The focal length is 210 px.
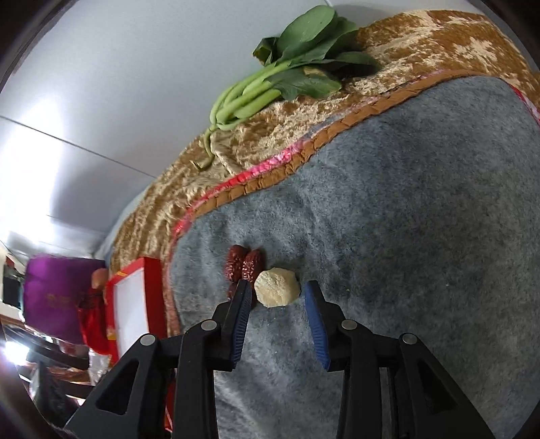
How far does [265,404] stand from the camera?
12.5 centimetres

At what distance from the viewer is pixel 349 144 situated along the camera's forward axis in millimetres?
118

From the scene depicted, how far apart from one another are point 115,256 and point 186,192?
324mm

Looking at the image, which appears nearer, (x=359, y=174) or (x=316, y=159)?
(x=359, y=174)

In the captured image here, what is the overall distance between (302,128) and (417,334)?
0.582ft

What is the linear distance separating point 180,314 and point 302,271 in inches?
6.15

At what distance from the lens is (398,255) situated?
0.100m

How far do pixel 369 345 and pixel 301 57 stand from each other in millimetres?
192

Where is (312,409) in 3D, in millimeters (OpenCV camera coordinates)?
(25, 121, 102)

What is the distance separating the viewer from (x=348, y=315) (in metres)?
0.115

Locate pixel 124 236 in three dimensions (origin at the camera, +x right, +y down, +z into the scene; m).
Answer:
(-0.323, 0.010, 0.360)

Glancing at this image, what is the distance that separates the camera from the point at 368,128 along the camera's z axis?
0.111 m

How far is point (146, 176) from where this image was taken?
33.1cm

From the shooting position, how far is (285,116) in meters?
0.185

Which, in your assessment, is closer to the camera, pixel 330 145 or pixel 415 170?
pixel 415 170

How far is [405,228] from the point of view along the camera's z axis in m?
0.098

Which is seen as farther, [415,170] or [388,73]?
[388,73]

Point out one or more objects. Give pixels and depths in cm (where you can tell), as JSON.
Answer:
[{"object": "purple bag", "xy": [57, 297]}, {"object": "grey mat", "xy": [405, 209], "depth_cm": 9.8}]
